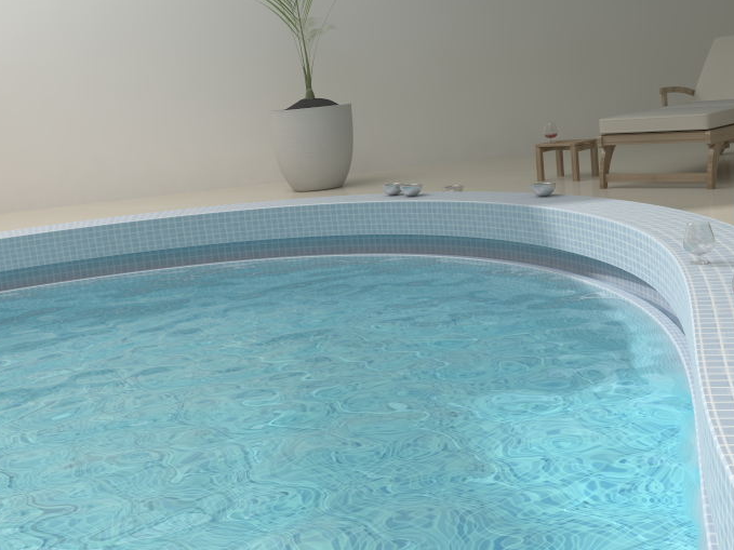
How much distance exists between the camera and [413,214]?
5.65m

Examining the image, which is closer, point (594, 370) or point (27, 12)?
point (594, 370)

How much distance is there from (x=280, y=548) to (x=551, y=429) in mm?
937

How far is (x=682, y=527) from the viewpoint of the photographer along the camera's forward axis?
214cm

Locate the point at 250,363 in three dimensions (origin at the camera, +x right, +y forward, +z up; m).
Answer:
(-0.46, 3.78, -0.35)

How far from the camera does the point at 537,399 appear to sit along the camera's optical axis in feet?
10.0

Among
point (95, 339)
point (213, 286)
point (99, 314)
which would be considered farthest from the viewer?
point (213, 286)

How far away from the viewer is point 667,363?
10.7 feet

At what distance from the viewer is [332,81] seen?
8409 mm

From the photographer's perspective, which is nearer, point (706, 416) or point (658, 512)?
point (706, 416)

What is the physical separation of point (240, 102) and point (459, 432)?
5995 millimetres

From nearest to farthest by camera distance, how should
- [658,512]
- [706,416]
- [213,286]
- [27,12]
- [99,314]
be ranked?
[706,416], [658,512], [99,314], [213,286], [27,12]

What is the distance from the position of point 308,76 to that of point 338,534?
18.4 feet

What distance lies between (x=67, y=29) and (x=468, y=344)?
5.68 meters

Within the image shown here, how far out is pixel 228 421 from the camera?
3129 millimetres

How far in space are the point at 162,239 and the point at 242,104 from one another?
259 centimetres

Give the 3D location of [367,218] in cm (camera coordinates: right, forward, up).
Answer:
(0, 583, 34)

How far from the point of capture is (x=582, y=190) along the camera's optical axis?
592 centimetres

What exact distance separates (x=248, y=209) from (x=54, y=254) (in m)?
1.23

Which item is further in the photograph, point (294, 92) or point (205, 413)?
point (294, 92)

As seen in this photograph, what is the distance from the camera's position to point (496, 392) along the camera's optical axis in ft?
10.3

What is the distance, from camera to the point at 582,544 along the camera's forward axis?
2112mm

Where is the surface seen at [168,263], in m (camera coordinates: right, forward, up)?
(-1.29, 6.21, 0.08)
